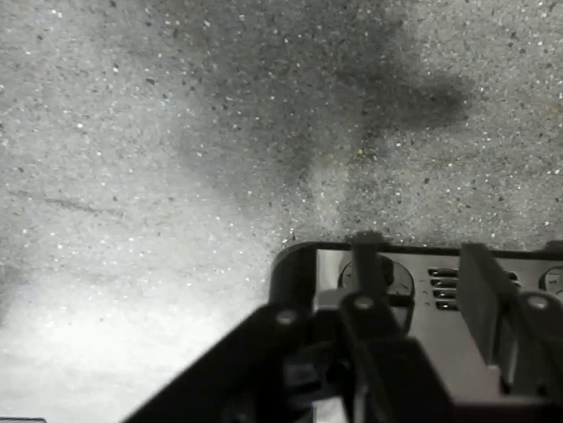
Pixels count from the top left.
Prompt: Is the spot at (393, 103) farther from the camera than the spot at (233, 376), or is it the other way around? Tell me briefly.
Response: Farther: the spot at (393, 103)

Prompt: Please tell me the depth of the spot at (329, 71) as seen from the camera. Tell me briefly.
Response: It's 0.319 m away.

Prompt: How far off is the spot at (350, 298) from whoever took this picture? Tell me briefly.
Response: It's about 0.130 m away.

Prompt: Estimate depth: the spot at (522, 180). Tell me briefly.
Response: 0.360 m or so.

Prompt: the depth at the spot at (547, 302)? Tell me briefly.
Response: I'd say 0.122 m.

